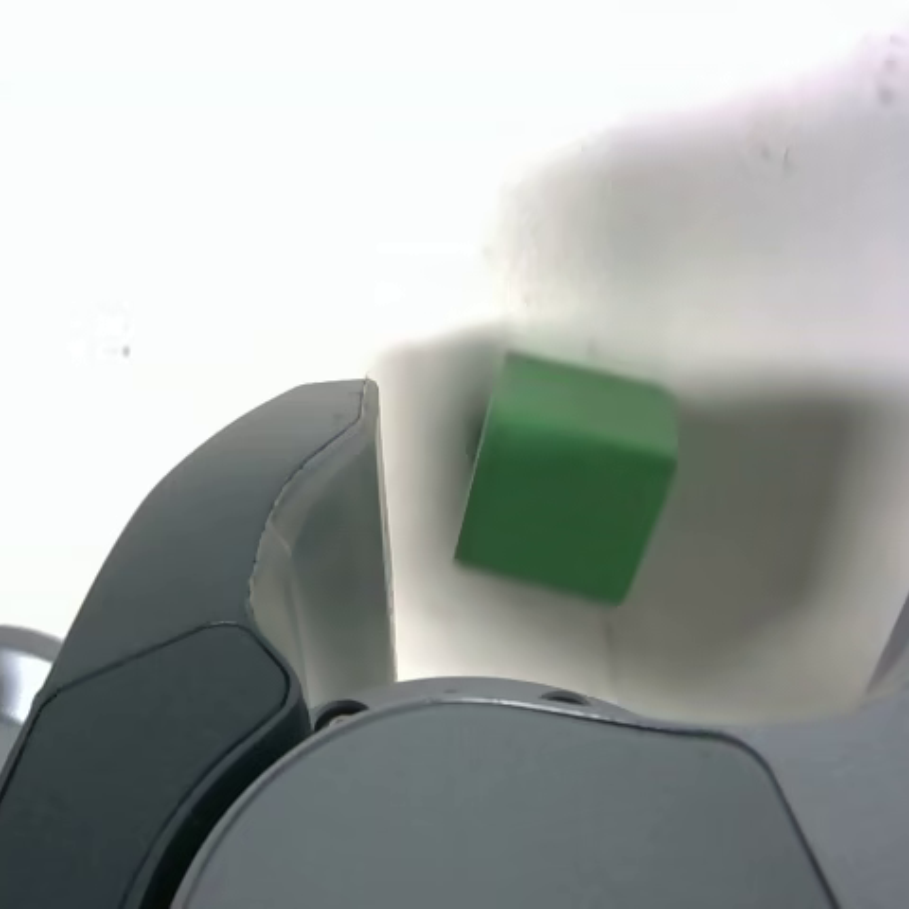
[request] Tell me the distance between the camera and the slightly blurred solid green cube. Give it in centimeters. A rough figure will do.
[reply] 15 cm.
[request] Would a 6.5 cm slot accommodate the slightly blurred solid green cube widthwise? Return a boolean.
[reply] True
